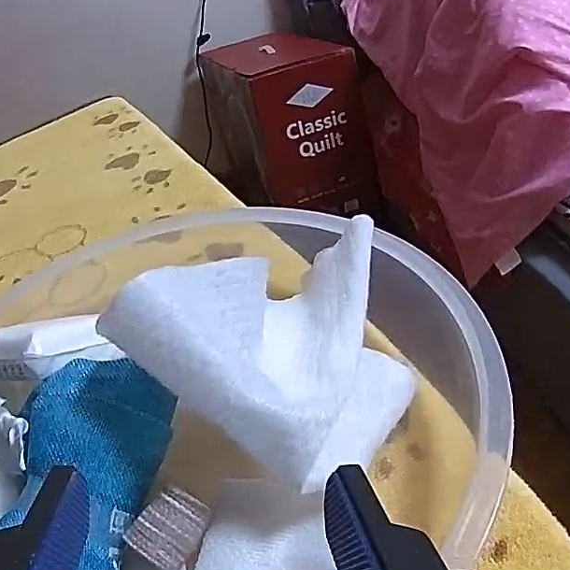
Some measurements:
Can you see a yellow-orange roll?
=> No
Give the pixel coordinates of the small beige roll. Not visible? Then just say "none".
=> (172, 527)
